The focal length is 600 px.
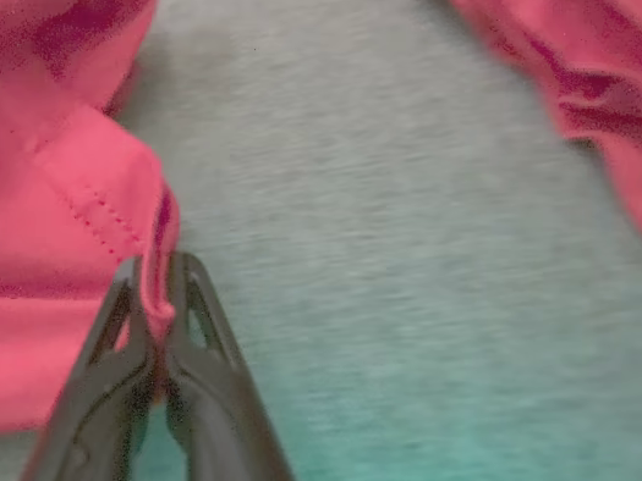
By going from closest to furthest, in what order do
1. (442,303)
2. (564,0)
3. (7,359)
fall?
(7,359), (442,303), (564,0)

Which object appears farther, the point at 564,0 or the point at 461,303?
the point at 564,0

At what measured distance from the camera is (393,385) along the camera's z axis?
0.107 m

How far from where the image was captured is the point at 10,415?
90mm

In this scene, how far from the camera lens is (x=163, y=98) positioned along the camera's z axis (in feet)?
0.466

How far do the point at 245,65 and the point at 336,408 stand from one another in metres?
0.088

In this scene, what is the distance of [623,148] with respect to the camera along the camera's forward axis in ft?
0.434

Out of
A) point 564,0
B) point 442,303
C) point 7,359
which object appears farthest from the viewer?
point 564,0

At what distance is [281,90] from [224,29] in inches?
1.16

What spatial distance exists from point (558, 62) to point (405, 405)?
8.3 centimetres

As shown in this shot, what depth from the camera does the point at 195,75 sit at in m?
0.148

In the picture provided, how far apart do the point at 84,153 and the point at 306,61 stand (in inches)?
2.48

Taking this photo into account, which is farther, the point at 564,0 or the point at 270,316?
the point at 564,0

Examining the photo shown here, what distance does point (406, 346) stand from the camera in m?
0.111

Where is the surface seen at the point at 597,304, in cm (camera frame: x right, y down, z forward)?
(4.6, 1.1, 11.9)

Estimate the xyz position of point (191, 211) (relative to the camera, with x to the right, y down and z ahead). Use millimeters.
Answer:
(-26, -6, 122)

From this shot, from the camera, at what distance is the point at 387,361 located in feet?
0.358

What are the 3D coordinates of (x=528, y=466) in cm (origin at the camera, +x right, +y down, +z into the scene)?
(3.0, 3.4, 10.2)

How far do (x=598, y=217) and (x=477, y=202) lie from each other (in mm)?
21

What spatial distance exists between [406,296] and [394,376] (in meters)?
0.016

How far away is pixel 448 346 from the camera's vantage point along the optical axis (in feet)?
0.368

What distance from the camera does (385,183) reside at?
13.1 centimetres
